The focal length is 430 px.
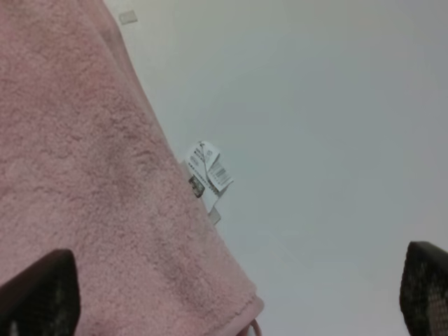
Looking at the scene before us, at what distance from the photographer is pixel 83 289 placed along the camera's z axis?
17.9 centimetres

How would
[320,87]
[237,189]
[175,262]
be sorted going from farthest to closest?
[320,87]
[237,189]
[175,262]

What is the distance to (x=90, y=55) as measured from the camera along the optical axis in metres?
0.20

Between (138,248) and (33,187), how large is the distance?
0.05m

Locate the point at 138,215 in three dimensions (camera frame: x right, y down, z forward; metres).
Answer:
(-0.039, 0.022, 0.193)

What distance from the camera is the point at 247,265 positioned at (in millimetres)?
227

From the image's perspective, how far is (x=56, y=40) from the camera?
193mm

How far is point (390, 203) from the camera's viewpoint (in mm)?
274

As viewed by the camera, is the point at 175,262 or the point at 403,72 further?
the point at 403,72

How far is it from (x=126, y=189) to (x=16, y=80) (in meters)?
0.07

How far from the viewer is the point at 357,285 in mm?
250

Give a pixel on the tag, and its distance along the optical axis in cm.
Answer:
(210, 175), 23.1 cm

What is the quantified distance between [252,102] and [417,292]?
16.4cm

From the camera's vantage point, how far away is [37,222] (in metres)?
0.18

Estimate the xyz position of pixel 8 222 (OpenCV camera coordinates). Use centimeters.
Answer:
(-8.7, 2.2, 17.3)

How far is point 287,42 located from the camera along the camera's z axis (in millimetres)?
270

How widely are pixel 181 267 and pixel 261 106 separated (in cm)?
11.0

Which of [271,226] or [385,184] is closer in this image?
[271,226]
